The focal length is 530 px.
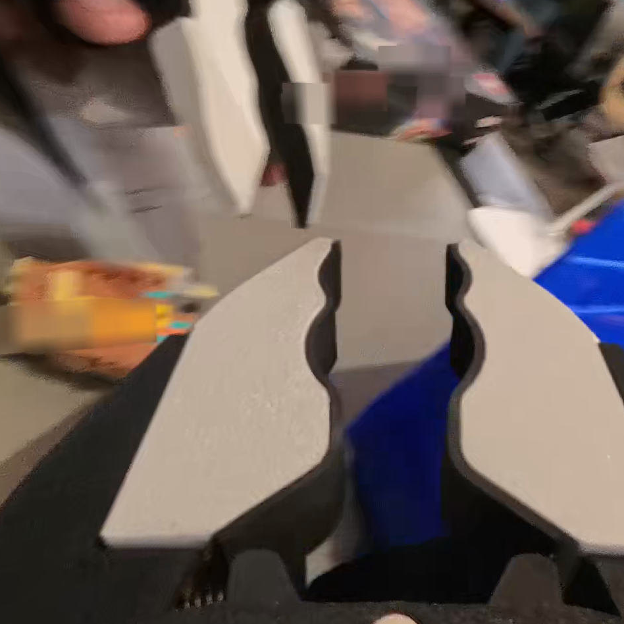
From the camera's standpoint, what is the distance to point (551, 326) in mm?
92

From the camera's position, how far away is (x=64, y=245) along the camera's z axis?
0.258 meters

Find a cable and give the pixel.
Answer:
[509,237]

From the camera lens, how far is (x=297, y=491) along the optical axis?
71mm

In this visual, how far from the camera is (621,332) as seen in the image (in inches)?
10.83

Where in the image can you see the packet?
(93, 305)

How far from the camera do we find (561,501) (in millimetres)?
65

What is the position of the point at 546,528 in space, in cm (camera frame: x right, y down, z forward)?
(2.9, 2.6, 6.2)

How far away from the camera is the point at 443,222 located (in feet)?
1.532

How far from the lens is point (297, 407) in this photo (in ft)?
0.270

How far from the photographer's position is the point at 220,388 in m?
0.087

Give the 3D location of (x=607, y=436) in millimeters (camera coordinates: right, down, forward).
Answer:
(44, 18, 72)
